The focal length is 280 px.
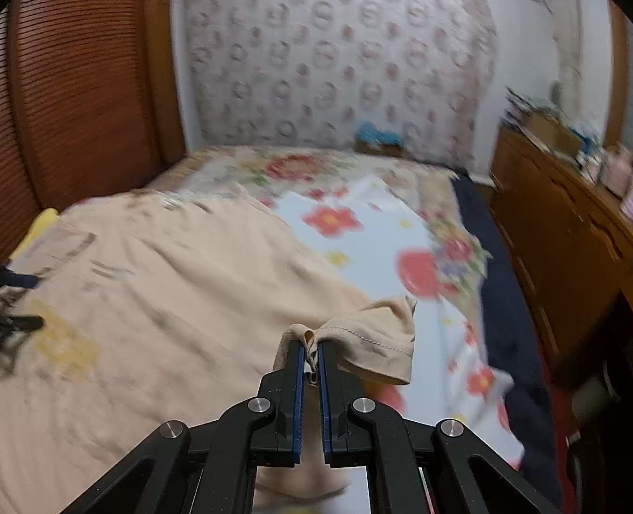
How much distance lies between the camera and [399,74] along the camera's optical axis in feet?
5.028

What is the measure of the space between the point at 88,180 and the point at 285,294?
1.113m

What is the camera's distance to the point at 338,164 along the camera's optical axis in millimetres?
1233

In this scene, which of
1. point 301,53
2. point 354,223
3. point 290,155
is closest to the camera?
point 354,223

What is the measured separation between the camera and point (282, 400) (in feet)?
0.256

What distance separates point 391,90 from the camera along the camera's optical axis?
1616mm

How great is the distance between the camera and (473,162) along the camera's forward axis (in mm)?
1740

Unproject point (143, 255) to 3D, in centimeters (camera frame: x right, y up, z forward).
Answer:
(-19.8, 0.5, 28.8)

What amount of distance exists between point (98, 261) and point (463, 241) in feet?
2.677

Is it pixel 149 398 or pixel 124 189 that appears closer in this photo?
pixel 149 398

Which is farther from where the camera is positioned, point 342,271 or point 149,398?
point 342,271

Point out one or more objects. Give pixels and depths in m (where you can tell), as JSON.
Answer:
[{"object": "white fruit-print sheet", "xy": [358, 222], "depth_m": 0.340}, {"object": "navy blanket", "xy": [497, 295], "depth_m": 0.556}, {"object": "wooden slatted panel", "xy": [58, 102]}, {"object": "wooden dresser", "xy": [580, 240]}]

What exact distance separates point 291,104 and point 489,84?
136.8 cm

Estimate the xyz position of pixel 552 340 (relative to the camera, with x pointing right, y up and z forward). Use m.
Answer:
(0.979, -0.321, 0.845)

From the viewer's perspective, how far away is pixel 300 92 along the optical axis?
1.745 meters

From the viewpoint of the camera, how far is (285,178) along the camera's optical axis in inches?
43.37

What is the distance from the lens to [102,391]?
15.4 centimetres

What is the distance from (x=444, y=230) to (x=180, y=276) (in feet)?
2.435
